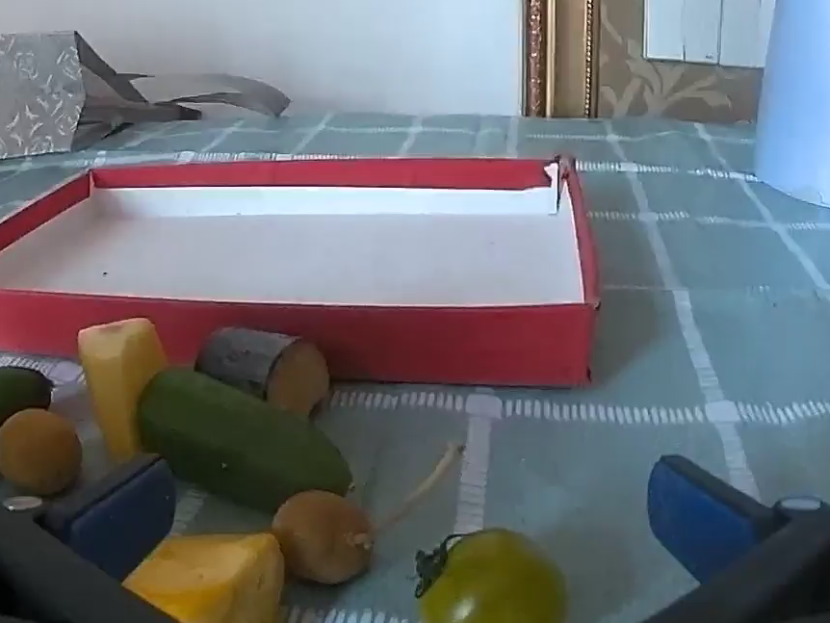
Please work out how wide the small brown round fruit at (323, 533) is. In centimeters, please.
About 2.5 cm across.
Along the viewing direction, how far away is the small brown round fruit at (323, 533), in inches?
Looks like 7.0 in.
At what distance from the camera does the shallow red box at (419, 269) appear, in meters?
0.366 m, roughly.
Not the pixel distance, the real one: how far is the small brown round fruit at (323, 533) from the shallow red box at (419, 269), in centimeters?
approx 20.4 cm
